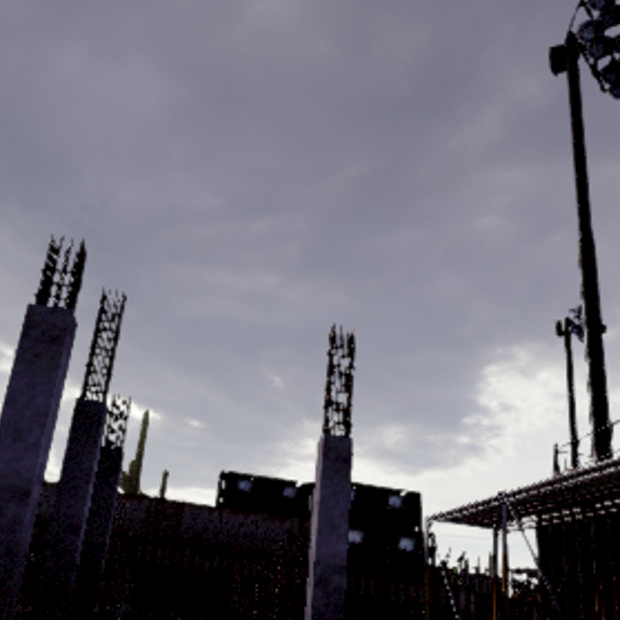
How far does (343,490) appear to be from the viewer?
14060 millimetres

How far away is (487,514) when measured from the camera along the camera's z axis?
15252 mm

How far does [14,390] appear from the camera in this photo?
8710 millimetres

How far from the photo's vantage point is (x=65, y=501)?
13.0 metres

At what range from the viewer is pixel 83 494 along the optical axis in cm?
1308

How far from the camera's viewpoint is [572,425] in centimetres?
3263

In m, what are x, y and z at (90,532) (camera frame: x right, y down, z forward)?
(-5.65, 5.66, 17.44)

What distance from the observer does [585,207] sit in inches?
665

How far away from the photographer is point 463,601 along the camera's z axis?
124 ft

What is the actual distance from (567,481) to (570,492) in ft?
3.07

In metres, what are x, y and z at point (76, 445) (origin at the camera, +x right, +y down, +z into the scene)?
(-4.61, 2.67, 13.39)

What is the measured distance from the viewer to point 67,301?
9361 millimetres

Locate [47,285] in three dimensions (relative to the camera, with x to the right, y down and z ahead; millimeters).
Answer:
(-3835, -350, 9842)
